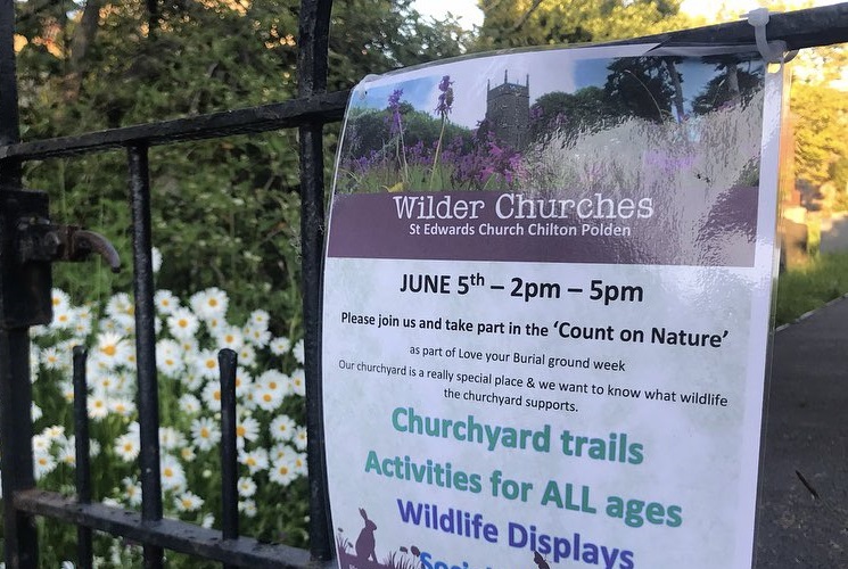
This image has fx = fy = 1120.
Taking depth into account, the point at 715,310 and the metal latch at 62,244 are 472 mm apart.
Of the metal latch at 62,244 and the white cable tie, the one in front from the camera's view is the white cable tie.
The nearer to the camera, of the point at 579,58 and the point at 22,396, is the point at 579,58.
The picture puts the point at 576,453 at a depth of 518 mm.
